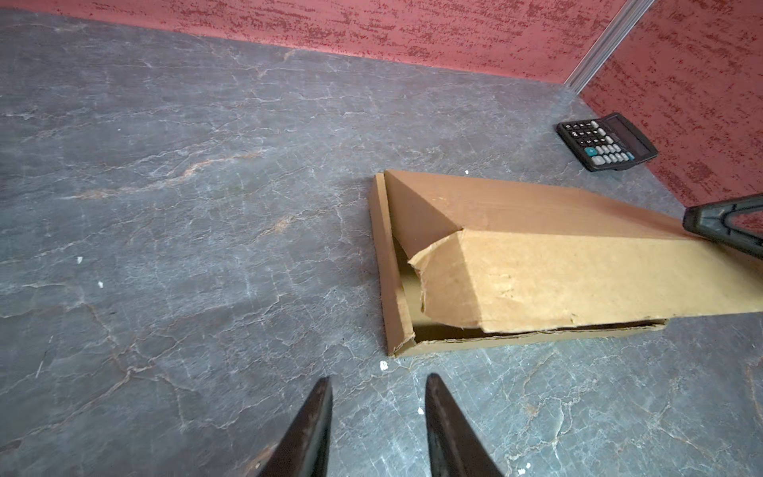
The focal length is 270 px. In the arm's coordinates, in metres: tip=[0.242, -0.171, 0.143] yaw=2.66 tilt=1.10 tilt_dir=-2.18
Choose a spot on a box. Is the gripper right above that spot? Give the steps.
Box: at (510, 262)
Spot straight below the gripper: (332, 418)
Offset right in the image ~ 0.071 m
Offset up in the image ~ 0.056 m
Image right, in the arm's axes = (cos(yaw), sin(yaw)) = (cos(2.66), sin(2.66)) = (-0.886, 0.463)
Image up, in the arm's axes = (-sin(yaw), cos(yaw)) = (-0.463, -0.886)
Move = offset right * image right + offset up * image up = 0.071 * (-0.886, 0.463) + 0.056 * (-0.463, -0.886) = (-0.089, -0.017) m
Target = tip + move = (0.242, -0.171) + (-0.089, -0.017) = (0.153, -0.188) m
Length of the move = sqrt((-0.089)**2 + (-0.017)**2) = 0.091 m
Lined up (within 0.02 m)? 0.091 >= 0.02, so no
